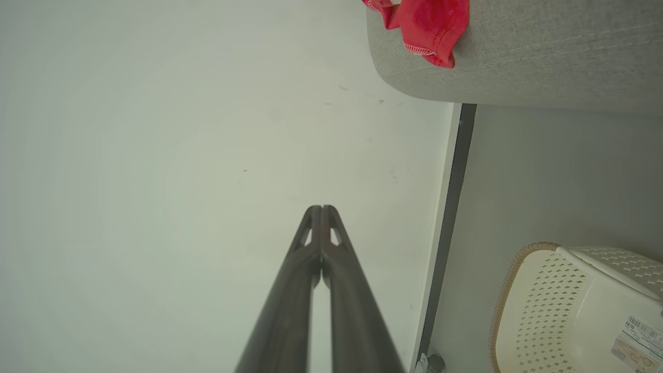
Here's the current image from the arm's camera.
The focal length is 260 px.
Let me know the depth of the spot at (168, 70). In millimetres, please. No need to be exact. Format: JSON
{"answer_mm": 512}

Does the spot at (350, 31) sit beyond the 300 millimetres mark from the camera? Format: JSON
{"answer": true}

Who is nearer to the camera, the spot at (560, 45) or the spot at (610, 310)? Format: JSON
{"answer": "spot at (560, 45)"}

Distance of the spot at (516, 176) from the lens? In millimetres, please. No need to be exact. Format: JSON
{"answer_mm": 568}

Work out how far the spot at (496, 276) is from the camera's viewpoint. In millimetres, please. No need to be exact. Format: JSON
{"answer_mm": 658}

